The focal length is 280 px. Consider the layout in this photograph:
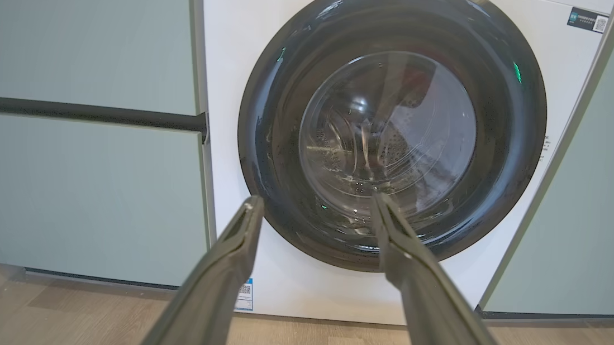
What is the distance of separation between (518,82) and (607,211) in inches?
16.12

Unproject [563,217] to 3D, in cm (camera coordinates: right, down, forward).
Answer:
(53.1, 9.4, 51.9)

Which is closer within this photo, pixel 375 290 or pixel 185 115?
pixel 185 115

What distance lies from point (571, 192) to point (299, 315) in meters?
0.643

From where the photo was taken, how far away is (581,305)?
25.01 inches

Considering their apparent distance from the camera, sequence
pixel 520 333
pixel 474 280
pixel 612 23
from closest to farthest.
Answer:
pixel 612 23
pixel 474 280
pixel 520 333

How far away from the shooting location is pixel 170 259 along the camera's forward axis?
619 millimetres

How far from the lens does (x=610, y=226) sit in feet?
1.730

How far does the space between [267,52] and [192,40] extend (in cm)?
12.1

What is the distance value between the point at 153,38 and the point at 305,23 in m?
0.233

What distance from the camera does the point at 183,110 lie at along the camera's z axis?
45.8 centimetres

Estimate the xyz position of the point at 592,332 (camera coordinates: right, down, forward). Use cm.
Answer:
(81.1, 46.0, 68.8)

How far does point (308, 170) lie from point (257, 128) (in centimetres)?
12.2

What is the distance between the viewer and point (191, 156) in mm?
498

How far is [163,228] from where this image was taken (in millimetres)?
578

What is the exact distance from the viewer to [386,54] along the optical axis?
40.1cm

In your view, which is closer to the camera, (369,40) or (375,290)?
(369,40)

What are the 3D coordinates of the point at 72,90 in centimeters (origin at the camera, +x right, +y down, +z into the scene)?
(-38.8, -13.6, 45.7)

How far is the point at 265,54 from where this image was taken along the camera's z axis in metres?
0.385

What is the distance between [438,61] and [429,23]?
5.9cm

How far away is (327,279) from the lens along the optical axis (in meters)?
0.597

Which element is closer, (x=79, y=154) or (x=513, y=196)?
(x=513, y=196)

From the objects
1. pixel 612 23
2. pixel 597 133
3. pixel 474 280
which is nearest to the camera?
pixel 612 23
